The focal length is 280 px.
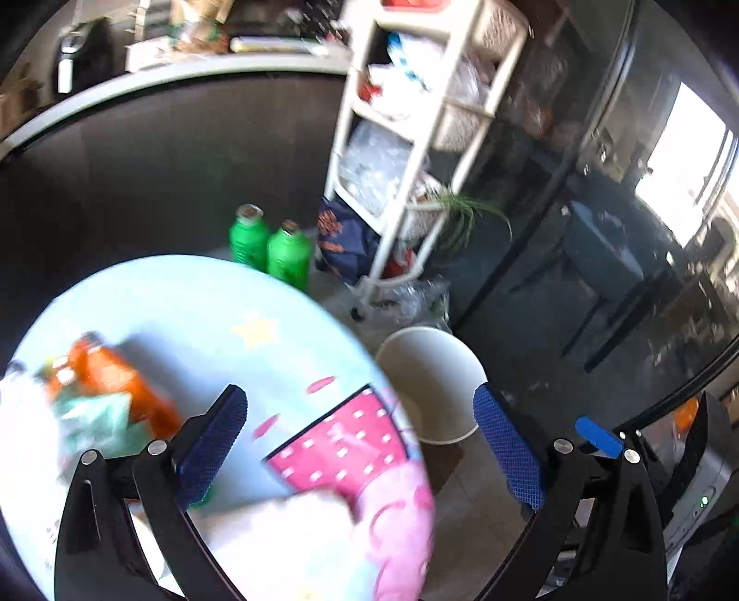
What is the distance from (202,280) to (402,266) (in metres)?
0.77

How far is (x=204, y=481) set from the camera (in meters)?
0.07

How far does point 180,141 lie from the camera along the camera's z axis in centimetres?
62.7

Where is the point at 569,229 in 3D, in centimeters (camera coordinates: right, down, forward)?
(99.4, -38.7, 103.6)

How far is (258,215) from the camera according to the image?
2.514 feet

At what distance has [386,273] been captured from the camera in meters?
0.94

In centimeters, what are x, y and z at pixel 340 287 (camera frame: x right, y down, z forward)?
(-8.3, -9.3, 111.7)

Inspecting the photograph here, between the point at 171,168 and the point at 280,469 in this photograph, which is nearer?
the point at 280,469

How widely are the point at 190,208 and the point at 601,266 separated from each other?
1716 millimetres

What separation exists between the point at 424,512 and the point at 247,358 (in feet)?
0.75

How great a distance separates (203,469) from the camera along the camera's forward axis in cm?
6.8

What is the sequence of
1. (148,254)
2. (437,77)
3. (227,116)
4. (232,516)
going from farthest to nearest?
(148,254) > (227,116) > (437,77) > (232,516)

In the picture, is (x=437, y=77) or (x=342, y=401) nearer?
(x=342, y=401)

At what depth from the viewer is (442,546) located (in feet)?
1.96

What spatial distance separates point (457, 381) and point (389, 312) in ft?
1.33

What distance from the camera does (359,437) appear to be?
0.799 ft

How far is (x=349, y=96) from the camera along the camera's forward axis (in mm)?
629
